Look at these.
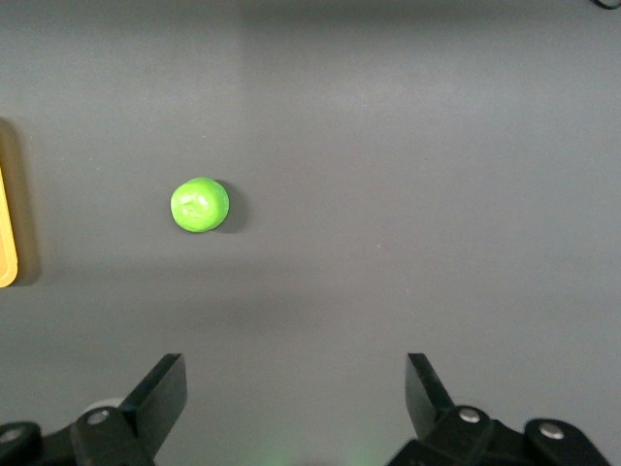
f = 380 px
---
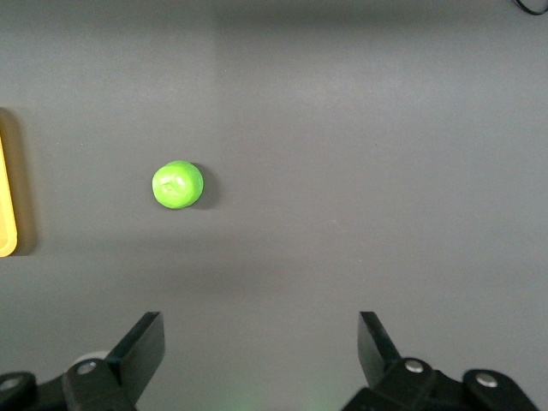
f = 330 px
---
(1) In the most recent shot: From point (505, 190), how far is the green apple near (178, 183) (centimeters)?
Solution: 53.8
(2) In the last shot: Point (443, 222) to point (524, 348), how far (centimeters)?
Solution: 29.7
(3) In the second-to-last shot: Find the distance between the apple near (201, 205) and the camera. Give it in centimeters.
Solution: 50.2
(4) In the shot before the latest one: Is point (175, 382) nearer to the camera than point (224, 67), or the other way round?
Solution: point (175, 382)
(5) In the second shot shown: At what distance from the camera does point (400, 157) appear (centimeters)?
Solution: 54.9
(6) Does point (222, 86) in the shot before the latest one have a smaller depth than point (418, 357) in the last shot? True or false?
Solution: true
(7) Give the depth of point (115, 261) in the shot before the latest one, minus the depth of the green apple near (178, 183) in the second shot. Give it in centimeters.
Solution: 8.9
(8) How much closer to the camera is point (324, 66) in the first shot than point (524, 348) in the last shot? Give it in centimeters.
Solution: 9.0
